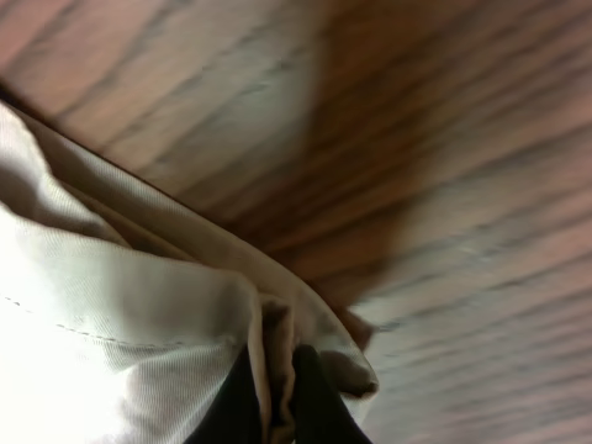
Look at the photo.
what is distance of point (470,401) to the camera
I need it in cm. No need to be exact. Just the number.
10
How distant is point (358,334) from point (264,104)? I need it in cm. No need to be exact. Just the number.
6
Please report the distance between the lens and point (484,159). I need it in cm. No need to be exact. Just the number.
8
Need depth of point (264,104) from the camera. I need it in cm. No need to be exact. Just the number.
7
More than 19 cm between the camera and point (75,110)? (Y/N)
N
